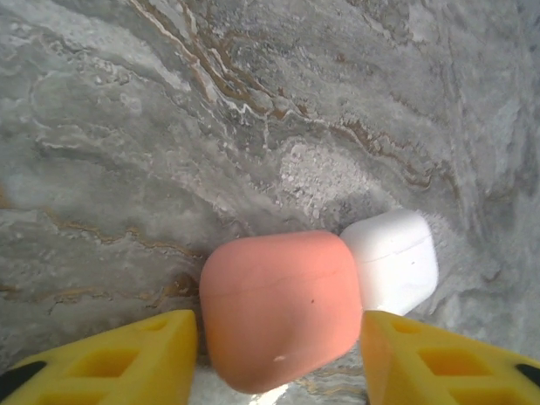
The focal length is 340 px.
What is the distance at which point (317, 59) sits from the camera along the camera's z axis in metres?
0.165

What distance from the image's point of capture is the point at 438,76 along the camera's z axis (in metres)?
0.256

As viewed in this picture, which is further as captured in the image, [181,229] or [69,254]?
[181,229]

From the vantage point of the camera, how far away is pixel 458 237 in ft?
0.747

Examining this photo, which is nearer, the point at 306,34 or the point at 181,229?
the point at 181,229

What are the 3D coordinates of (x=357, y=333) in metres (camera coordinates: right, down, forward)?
(0.030, 0.045, 0.117)

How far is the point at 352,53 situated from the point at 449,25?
0.168 metres

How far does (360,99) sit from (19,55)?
0.149 meters

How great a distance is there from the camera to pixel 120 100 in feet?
0.333

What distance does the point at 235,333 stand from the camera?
0.092 m

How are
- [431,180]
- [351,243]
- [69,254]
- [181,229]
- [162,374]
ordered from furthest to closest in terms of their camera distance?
1. [431,180]
2. [351,243]
3. [181,229]
4. [69,254]
5. [162,374]

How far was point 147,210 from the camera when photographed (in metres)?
0.101

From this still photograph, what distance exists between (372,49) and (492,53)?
0.249 metres

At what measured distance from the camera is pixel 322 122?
0.521 feet

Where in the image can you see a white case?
[393, 257]

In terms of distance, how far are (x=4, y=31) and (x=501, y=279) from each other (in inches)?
12.63

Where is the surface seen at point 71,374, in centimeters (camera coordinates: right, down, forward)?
(-3.6, 3.1, 6.2)

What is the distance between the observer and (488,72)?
1.104ft
